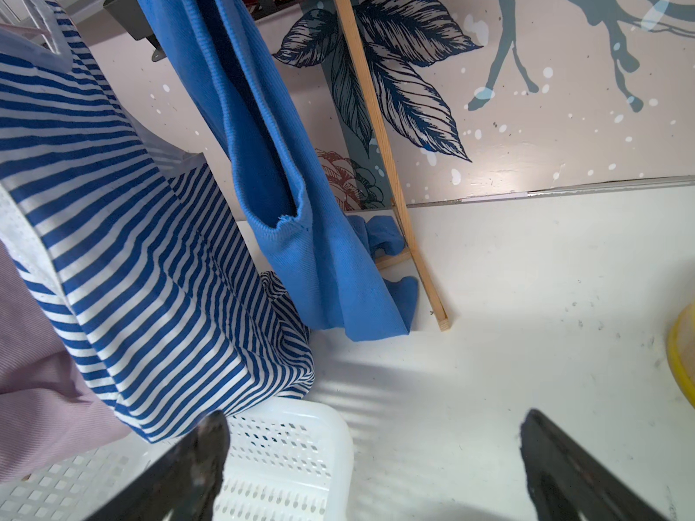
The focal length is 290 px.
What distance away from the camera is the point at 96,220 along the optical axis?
6.87 inches

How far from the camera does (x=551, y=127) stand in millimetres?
436

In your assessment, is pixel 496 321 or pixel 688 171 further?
pixel 688 171

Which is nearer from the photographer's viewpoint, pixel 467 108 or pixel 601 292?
pixel 601 292

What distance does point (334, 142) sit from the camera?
0.575 metres

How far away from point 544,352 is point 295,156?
12.15 inches

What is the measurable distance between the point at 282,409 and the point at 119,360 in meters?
0.122

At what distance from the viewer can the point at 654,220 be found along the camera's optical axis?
352 millimetres

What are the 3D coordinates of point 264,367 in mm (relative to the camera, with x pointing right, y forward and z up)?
(-64, 240, -79)

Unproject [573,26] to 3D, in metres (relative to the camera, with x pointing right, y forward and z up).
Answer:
(0.296, 0.355, 0.285)

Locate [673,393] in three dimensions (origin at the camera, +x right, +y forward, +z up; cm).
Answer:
(29.1, 23.7, -11.1)

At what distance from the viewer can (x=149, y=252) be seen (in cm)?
19.6

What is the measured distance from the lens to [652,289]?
0.299 meters

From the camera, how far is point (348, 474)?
7.86 inches

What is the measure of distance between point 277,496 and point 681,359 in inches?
15.59

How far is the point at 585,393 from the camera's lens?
0.861 ft

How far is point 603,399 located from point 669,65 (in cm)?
41.2

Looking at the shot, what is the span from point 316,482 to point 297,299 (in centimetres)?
16.6

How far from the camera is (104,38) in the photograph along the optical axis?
0.567m

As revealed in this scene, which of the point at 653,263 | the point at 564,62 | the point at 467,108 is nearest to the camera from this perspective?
the point at 653,263

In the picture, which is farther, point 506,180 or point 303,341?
point 506,180

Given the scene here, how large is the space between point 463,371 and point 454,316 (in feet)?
0.222

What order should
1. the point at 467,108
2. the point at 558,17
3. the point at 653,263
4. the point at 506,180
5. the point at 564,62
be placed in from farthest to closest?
the point at 506,180, the point at 467,108, the point at 564,62, the point at 558,17, the point at 653,263
